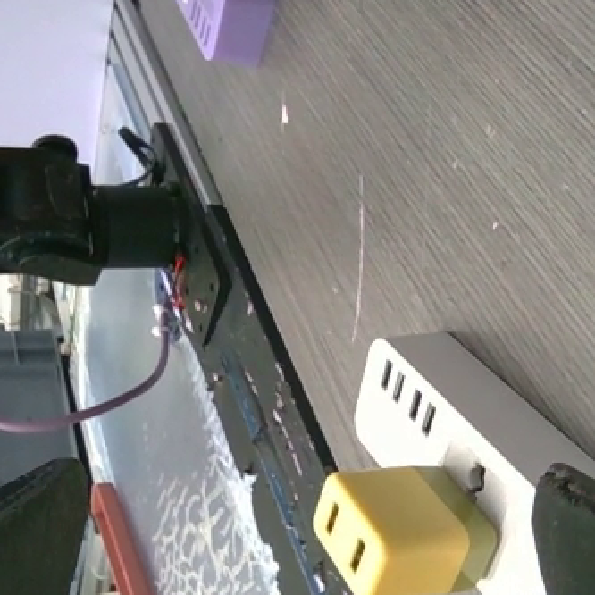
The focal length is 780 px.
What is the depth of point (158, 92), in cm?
64.9
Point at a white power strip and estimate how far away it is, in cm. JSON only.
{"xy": [442, 419], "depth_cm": 26.9}
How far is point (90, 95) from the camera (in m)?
0.827
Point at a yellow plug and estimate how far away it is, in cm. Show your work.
Pixel: (404, 531)
Edge pixels: (320, 540), (493, 526)
Size in the image = sqrt((493 - 320)^2 + (540 - 526)^2) = 174 px
Real size ≈ 5.5 cm
Distance = focal length * real size / size in the image = 780 * 5.5 / 174 = 24.7 cm
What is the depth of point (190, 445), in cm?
63.7
